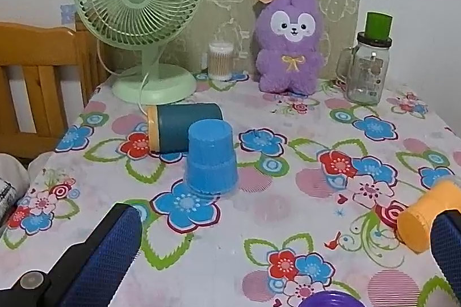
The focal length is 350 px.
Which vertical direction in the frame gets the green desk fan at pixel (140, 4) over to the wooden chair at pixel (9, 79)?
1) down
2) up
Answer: 1
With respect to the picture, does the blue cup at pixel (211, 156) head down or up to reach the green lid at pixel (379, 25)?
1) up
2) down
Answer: 1
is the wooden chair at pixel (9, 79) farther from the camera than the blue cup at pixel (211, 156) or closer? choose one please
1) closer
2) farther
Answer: 2
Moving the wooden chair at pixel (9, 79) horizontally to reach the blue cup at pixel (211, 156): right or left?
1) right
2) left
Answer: 1
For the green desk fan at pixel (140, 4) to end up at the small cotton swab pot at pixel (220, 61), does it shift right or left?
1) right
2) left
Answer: 1
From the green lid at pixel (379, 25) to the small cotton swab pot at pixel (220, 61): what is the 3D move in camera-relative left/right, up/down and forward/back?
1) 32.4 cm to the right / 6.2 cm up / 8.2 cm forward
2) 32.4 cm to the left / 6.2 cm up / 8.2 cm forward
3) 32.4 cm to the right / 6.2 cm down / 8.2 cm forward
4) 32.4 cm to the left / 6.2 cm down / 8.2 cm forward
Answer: 4
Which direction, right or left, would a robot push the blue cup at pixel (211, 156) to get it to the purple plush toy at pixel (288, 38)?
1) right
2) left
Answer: 1
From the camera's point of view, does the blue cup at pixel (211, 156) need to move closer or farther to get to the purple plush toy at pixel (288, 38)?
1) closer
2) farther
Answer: 2
